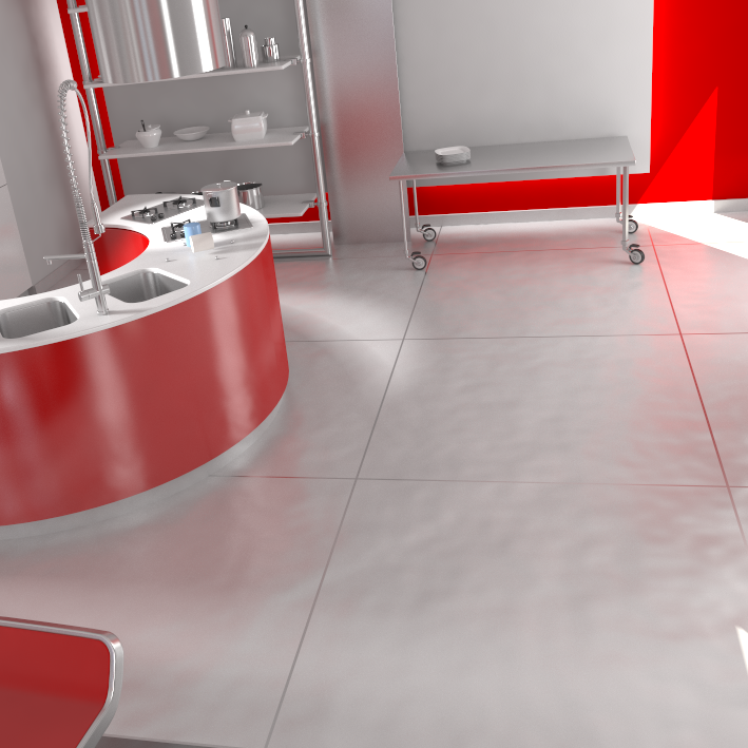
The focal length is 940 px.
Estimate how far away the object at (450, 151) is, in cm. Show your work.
Edges: (434, 150), (470, 150)
Real size ≈ 24.2 cm
Size in pixels = 470 − 434 = 36 px
Depth = focal length × real size / size in pixels = 940 × 24.2 / 36 = 631.9 cm
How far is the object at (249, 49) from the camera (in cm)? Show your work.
Edges: (245, 25), (252, 67)
Real size ≈ 29.7 cm
Size in pixels = √((252 − 245)² + (67 − 25)²) = 43 px
Depth = focal length × real size / size in pixels = 940 × 29.7 / 43 = 649.3 cm
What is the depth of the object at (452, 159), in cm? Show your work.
Edges: (435, 159), (470, 158)
Real size ≈ 23.7 cm
Size in pixels = √((470 − 435)² + (159 − 158)²) = 35 px
Depth = focal length × real size / size in pixels = 940 × 23.7 / 35 = 636.5 cm
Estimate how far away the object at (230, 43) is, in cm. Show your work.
Edges: (226, 17), (232, 68)
Real size ≈ 35.5 cm
Size in pixels = √((232 − 226)² + (68 − 17)²) = 51 px
Depth = focal length × real size / size in pixels = 940 × 35.5 / 51 = 654.3 cm
